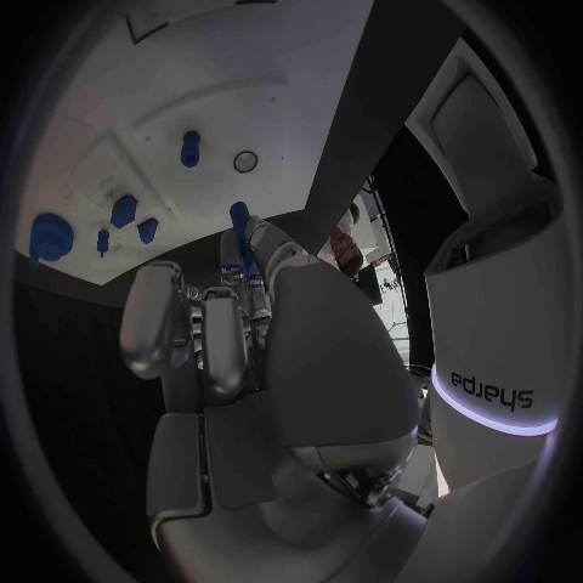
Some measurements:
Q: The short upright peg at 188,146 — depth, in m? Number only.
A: 0.083
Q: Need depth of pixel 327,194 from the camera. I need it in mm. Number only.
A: 228
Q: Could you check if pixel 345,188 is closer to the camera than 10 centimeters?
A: No.
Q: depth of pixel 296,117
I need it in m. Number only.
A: 0.105
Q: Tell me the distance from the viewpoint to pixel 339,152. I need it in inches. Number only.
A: 6.1
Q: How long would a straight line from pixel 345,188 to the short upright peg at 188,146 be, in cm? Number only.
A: 21.5
